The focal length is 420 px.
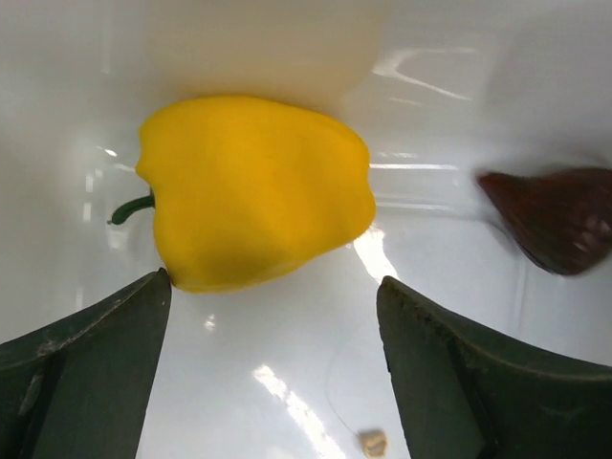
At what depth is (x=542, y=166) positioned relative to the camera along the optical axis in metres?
0.210

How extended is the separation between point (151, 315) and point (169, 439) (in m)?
0.122

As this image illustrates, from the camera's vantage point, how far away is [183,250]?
144 millimetres

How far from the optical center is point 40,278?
18.1 cm

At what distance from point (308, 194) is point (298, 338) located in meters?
0.088

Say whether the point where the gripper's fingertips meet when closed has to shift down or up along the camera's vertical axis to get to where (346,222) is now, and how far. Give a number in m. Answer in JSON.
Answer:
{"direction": "up", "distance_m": 0.023}

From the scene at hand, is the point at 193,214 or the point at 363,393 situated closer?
the point at 193,214

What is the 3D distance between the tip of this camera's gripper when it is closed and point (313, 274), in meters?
0.062

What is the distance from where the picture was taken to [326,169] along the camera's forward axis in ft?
0.530

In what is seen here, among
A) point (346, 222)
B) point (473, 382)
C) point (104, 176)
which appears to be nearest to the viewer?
point (473, 382)

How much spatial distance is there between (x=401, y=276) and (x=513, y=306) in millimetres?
60

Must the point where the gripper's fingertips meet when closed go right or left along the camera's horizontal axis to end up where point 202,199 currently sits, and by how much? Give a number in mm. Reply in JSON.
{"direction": "left", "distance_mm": 24}

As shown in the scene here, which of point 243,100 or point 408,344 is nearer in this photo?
point 408,344

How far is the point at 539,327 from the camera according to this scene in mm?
218

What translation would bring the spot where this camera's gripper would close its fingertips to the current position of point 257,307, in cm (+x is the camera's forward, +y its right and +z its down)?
(6.0, -1.2, 1.9)

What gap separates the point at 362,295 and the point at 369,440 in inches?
3.09

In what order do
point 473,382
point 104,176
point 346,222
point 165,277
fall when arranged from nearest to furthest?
point 473,382, point 165,277, point 346,222, point 104,176

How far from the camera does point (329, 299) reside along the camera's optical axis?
211mm

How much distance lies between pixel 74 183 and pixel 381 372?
0.599 feet

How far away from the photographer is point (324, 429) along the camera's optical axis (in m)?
0.217

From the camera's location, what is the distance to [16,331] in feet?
0.560

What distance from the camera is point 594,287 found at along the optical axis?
204 millimetres

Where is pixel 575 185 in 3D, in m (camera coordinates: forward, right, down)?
(0.173, 0.108, -0.017)

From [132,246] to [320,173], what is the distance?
0.105 metres

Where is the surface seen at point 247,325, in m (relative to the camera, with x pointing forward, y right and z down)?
(0.209, -0.030, 0.049)

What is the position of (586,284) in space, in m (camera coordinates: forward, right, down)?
(0.207, 0.135, 0.027)

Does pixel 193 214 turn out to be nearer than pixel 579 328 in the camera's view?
Yes
